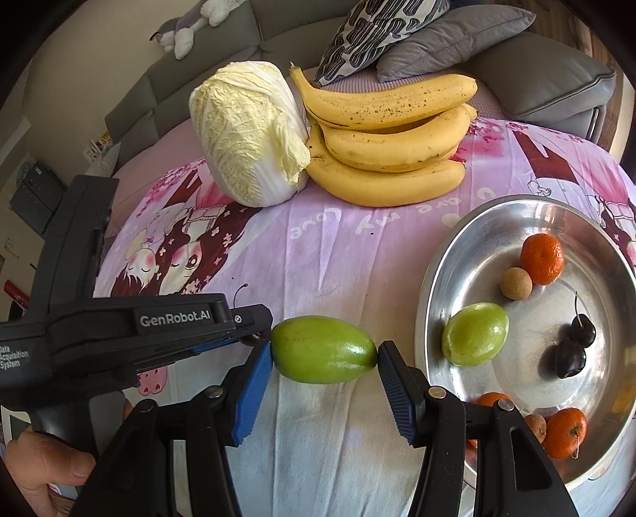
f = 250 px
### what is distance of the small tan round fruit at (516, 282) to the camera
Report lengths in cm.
13.6 centimetres

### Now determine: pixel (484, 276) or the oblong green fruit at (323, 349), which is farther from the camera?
Pixel (484, 276)

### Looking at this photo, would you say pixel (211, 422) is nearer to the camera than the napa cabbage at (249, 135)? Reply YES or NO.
YES

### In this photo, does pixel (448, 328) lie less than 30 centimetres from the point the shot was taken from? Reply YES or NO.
YES

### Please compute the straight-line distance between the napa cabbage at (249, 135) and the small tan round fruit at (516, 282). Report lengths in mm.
241 millimetres

